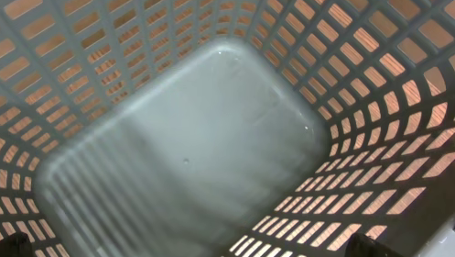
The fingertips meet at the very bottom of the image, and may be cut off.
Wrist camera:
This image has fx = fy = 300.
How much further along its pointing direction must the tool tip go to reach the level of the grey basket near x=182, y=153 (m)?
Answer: The approach-axis offset between the TCP and the grey basket near x=182, y=153 is 0.279 m.
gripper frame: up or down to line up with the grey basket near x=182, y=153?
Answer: For pointing at the grey basket near x=182, y=153, the required vertical shift in the tool frame is down.
